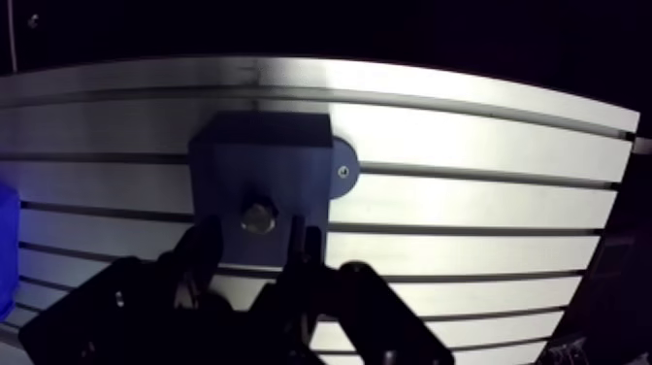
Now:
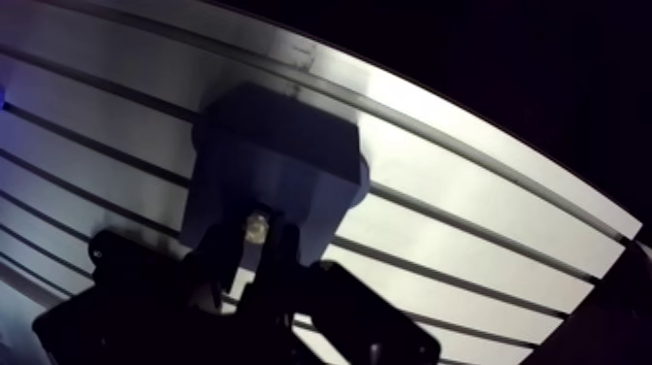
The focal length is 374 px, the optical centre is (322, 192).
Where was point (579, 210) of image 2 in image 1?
[570, 121]
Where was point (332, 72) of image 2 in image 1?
[282, 77]
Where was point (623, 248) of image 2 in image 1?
[630, 143]
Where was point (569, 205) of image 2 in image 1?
[557, 120]
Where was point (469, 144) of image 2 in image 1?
[431, 96]
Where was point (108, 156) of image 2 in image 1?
[121, 219]
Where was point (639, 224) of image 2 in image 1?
[637, 114]
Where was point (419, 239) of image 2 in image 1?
[422, 201]
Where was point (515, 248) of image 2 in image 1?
[520, 179]
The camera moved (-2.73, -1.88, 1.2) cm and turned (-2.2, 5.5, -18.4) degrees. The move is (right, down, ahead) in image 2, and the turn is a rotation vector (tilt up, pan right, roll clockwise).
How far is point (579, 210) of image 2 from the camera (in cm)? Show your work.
Same point in image 1: (570, 121)
Lens distortion: too large to triangulate
Estimated depth ≈ 25.5 cm
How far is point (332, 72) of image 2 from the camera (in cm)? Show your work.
Same point in image 1: (282, 77)
Lens distortion: small
Corrected for the turn = (282, 77) rotated by (2.2, -5.5, 18.4) degrees = (287, 47)
Parallax in x = 287 − 332 = -45 px
Pixels from centre = 287 − 322 = -35 px
Depth = (focal length × move right − pixels from centre × move ahead) ÷ parallax = (374 × (-2.73) − (-35) × 1.2) ÷ (-45) = (-1021.02 − (-42)) ÷ (-45) = -979.02 ÷ (-45) = 21.8 cm
